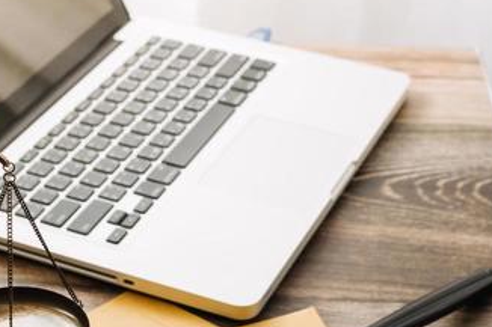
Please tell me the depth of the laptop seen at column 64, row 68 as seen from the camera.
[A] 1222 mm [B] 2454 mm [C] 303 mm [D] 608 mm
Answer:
A
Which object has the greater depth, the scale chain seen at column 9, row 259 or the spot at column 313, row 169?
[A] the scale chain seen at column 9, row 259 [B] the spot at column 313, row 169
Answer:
B
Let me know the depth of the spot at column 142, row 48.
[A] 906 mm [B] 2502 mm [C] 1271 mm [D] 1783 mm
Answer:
C
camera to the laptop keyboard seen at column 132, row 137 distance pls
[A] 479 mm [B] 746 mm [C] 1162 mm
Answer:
C
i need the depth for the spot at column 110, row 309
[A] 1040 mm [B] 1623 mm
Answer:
A
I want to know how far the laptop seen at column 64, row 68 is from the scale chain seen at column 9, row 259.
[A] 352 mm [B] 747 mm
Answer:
A
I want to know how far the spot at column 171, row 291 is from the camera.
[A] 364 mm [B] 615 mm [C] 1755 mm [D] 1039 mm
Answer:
D
